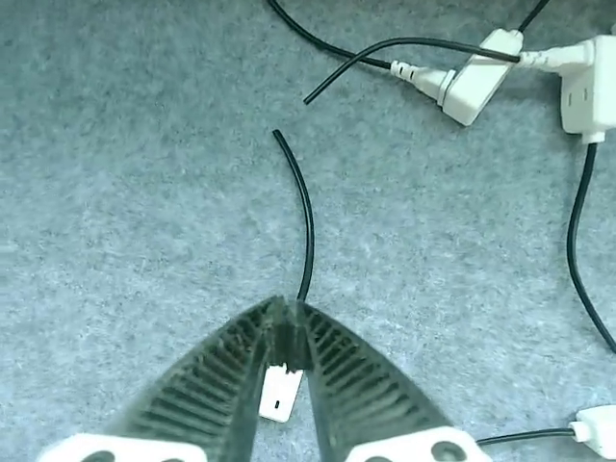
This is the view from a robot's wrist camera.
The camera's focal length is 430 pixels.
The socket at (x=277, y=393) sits 254mm from the camera.
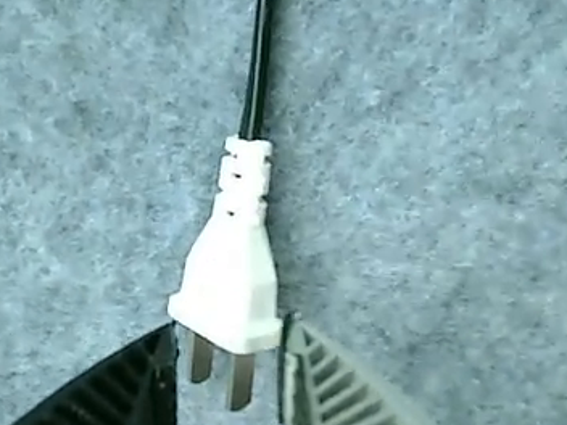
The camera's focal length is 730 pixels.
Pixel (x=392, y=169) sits 146mm from the camera.
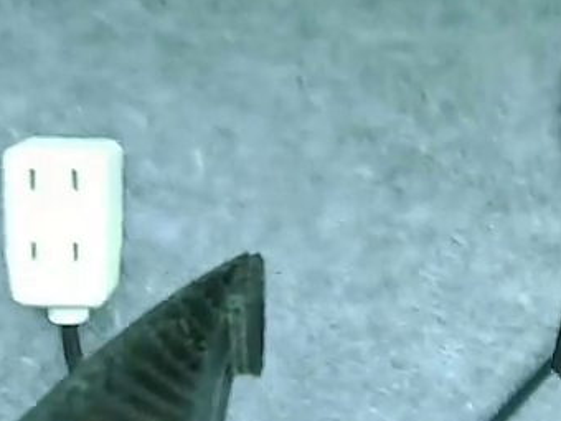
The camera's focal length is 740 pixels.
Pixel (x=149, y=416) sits 92mm from the camera.
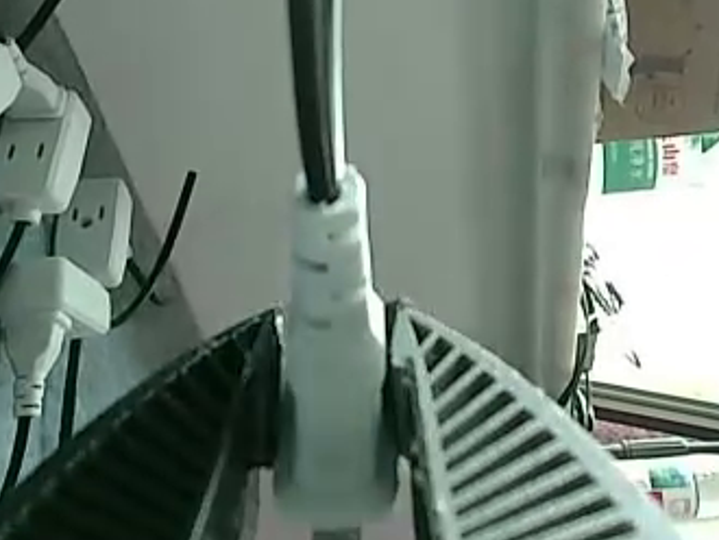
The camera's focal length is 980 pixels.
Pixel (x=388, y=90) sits 516mm from the camera.
